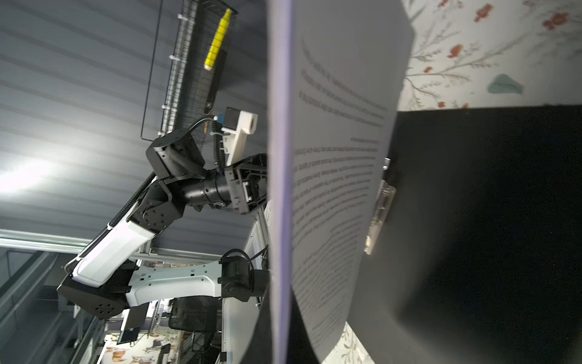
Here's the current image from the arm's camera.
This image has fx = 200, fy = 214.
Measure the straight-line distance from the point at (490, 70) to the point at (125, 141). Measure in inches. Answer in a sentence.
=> It comes to 30.6 in.
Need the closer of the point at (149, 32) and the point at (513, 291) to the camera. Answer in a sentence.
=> The point at (513, 291) is closer.
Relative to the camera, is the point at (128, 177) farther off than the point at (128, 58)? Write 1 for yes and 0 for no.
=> 1
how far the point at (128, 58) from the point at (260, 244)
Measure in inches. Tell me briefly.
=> Roughly 24.8 in.
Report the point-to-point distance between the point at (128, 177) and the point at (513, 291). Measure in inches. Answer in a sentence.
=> My estimate is 32.5 in.
